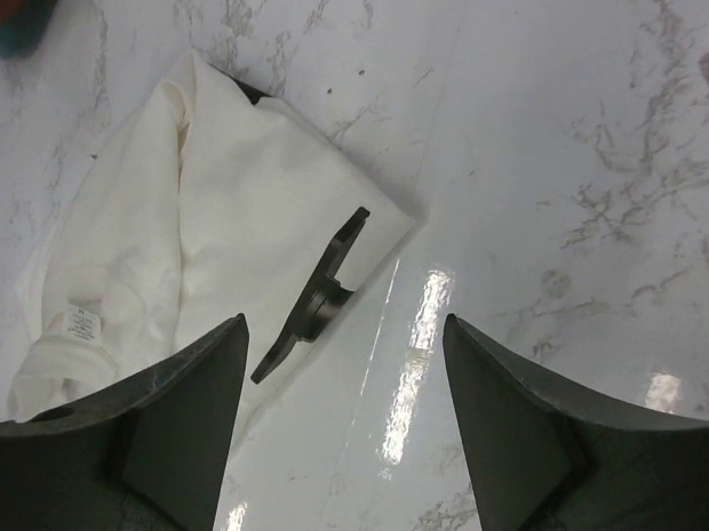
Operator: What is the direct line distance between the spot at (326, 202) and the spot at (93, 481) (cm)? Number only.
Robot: 19.3
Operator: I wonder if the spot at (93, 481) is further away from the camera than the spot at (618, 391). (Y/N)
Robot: N
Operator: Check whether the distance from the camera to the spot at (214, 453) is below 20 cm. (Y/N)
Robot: Y
